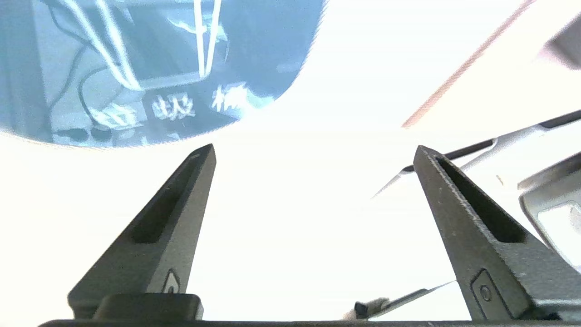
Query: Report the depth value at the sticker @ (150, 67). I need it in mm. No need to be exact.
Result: 94 mm
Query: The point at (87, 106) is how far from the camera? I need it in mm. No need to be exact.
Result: 98 mm
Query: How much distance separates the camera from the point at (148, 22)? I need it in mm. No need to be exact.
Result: 80 mm
